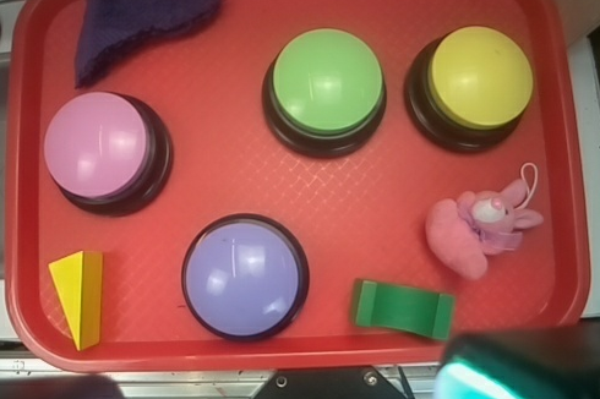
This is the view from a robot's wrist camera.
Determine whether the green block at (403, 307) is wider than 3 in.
no

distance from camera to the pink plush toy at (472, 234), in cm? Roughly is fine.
26

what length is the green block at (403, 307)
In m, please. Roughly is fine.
0.06

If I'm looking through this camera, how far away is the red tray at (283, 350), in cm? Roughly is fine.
27

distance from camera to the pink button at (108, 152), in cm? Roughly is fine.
26

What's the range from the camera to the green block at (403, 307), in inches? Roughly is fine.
11

